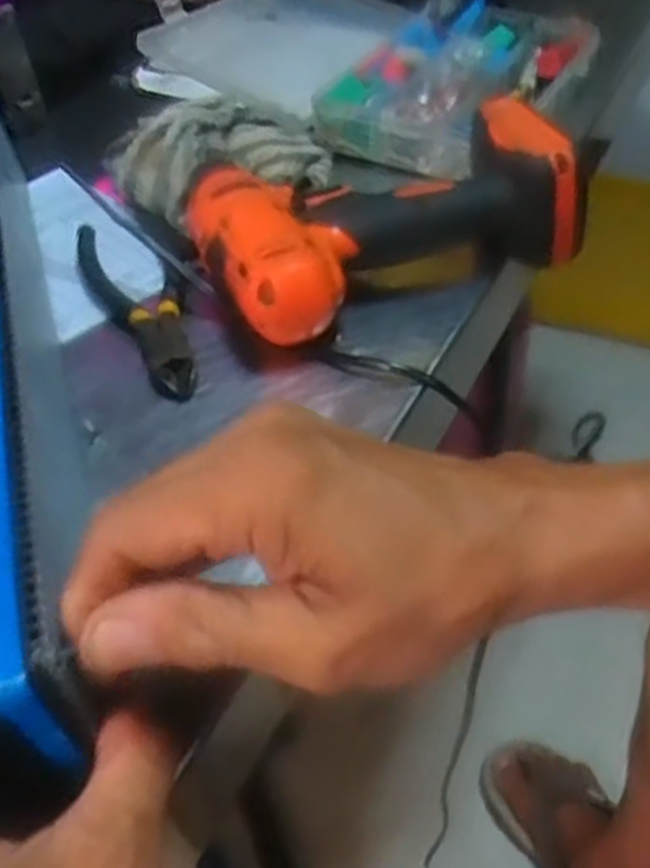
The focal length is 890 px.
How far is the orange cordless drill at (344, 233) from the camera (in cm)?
44.1
